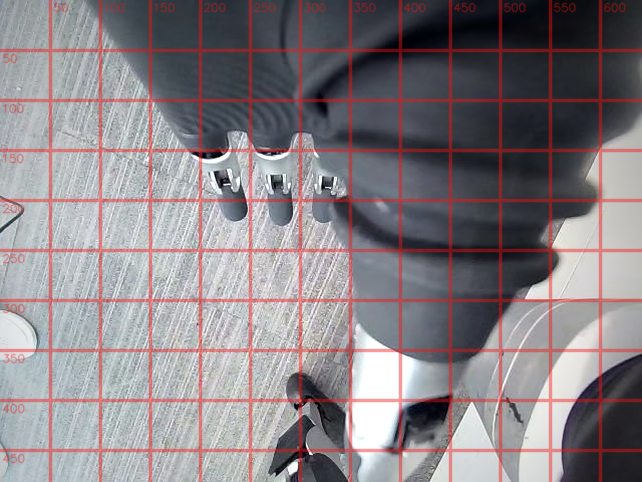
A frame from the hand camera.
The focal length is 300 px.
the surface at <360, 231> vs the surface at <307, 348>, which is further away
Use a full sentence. In terms of distance to the camera, between the surface at <360, 231> and the surface at <307, 348> the larger belongs to the surface at <307, 348>.
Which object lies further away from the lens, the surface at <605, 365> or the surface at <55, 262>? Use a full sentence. Looking at the surface at <605, 365> and the surface at <55, 262>, the one further back is the surface at <55, 262>.
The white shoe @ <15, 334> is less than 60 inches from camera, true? yes
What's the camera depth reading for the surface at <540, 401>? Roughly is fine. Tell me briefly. The surface at <540, 401> is at a depth of 6 inches.
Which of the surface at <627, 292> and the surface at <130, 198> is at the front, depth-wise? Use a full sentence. Between the surface at <627, 292> and the surface at <130, 198>, the one closer to the camera is the surface at <627, 292>.
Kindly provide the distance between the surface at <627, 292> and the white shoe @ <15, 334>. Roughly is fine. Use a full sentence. The direct distance between the surface at <627, 292> and the white shoe @ <15, 334> works out to 45 inches.
